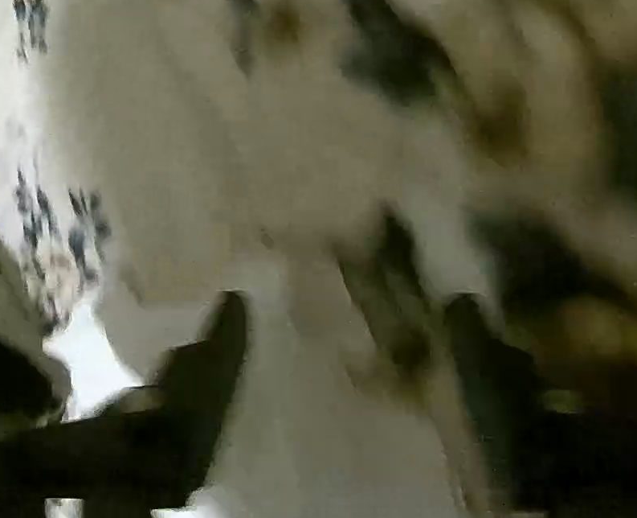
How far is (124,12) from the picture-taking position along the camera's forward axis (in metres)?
0.26

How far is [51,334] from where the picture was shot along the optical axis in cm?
46.4

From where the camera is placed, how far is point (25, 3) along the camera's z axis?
13.85 inches

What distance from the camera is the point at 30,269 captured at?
460 mm

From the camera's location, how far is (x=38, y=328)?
480 mm

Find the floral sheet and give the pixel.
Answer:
(633, 34)

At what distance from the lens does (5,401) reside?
438 millimetres

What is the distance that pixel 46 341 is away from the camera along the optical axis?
1.583 feet

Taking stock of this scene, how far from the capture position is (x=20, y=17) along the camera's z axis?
36.2 centimetres
